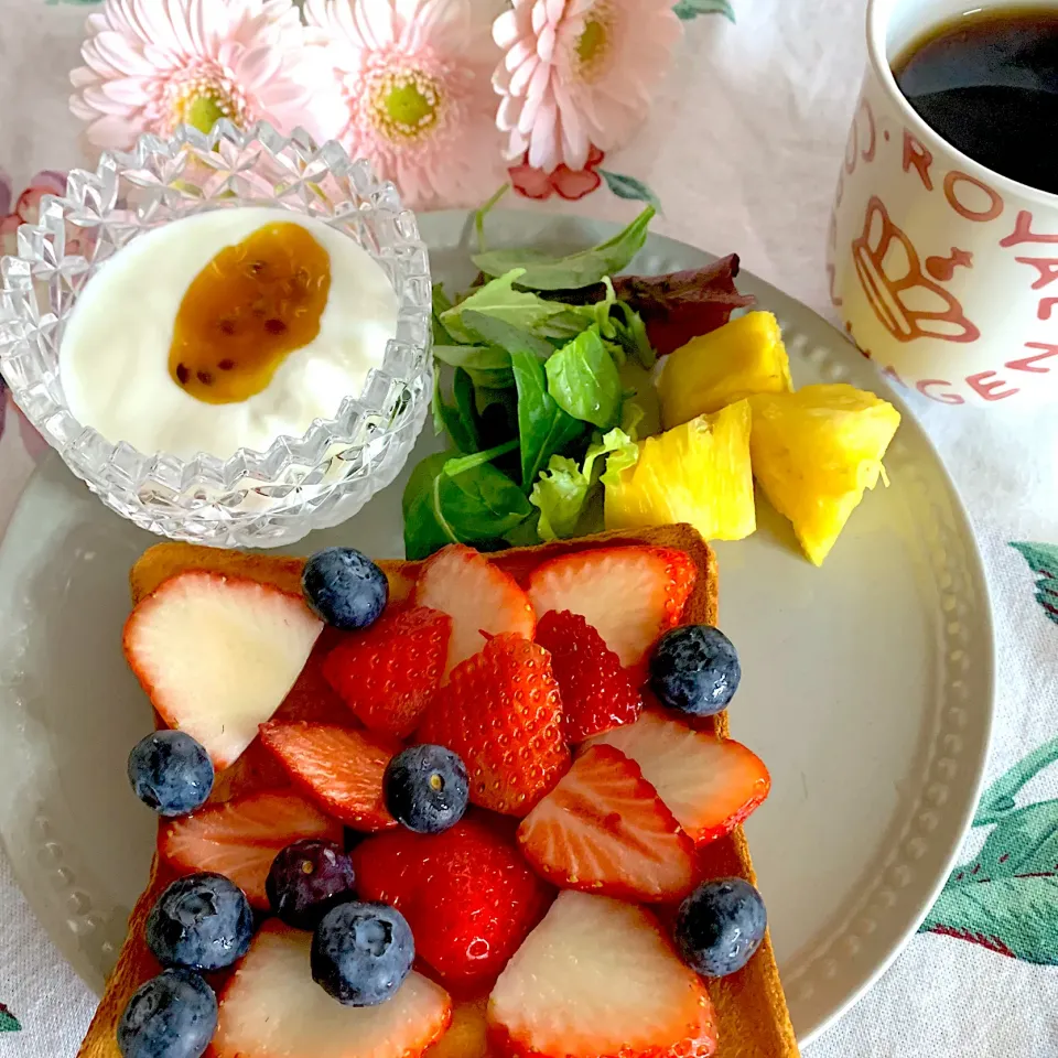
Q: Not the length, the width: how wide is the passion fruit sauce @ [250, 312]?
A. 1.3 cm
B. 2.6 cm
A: B
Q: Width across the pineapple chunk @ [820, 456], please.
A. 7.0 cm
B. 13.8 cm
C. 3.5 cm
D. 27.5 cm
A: C
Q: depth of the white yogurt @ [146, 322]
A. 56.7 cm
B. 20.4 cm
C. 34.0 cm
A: C
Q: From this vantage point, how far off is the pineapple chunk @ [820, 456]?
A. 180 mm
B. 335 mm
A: B
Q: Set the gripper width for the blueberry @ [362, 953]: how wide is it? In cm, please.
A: 1.8 cm
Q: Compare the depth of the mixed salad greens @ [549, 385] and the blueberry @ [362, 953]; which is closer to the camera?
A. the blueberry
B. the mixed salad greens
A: A
